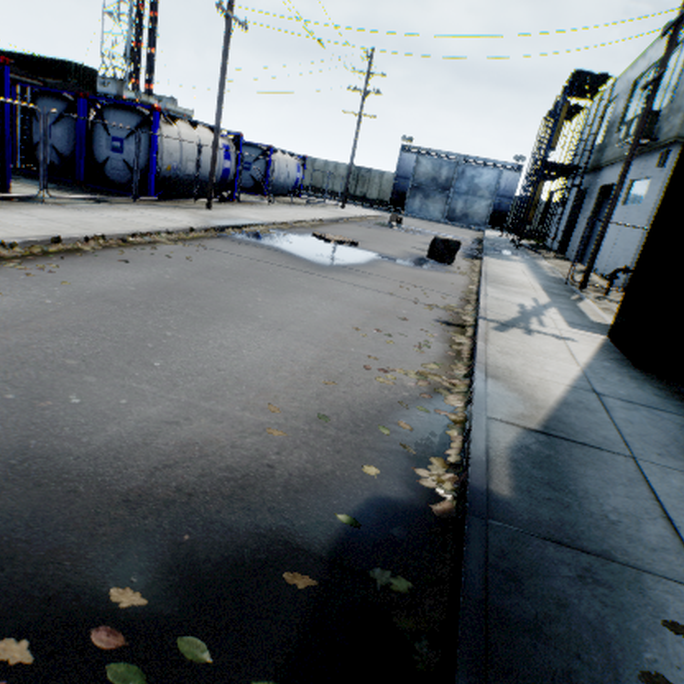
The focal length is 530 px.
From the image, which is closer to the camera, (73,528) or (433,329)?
(73,528)

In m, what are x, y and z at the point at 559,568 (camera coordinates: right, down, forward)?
(1.28, 1.35, 3.13)

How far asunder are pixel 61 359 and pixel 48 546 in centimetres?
271

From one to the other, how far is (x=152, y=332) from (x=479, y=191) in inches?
1994

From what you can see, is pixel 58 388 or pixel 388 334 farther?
pixel 388 334

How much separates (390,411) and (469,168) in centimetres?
5107

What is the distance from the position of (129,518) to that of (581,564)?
8.98ft

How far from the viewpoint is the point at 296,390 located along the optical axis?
17.7ft

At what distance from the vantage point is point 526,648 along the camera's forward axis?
8.12ft

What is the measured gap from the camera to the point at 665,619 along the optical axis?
114 inches

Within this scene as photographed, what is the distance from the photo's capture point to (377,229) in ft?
92.1

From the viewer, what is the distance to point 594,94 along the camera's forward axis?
31748 mm

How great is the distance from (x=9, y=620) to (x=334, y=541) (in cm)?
176

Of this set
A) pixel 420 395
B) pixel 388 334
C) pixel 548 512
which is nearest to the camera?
pixel 548 512

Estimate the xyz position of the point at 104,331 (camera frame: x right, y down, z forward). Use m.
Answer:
(-2.73, -0.11, 5.89)

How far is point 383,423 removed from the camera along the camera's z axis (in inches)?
199

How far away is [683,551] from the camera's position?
11.8 ft

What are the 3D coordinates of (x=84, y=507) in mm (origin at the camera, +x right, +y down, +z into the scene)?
(-1548, 995, 3023)

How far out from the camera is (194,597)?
2565 mm

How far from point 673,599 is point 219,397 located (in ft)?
12.0

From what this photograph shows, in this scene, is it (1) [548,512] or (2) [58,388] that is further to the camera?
(2) [58,388]

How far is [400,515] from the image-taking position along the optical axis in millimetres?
3648

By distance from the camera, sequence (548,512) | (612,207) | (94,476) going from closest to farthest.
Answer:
(94,476)
(548,512)
(612,207)
